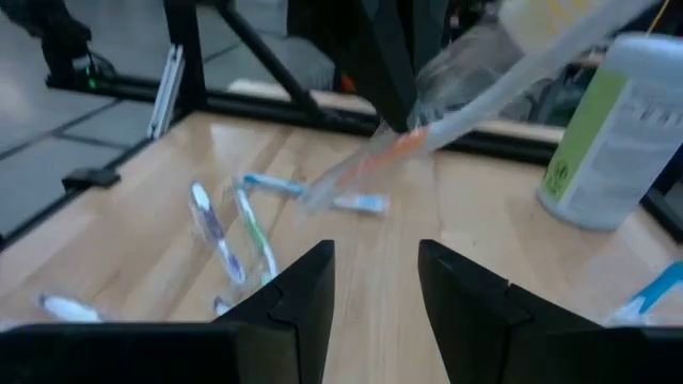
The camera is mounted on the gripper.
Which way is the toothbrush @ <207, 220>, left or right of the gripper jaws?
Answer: Left.
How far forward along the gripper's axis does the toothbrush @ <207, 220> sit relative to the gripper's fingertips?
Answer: 9.8 inches.
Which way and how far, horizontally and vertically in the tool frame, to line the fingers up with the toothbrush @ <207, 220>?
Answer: 6.3 inches to the left, 4.2 inches down.
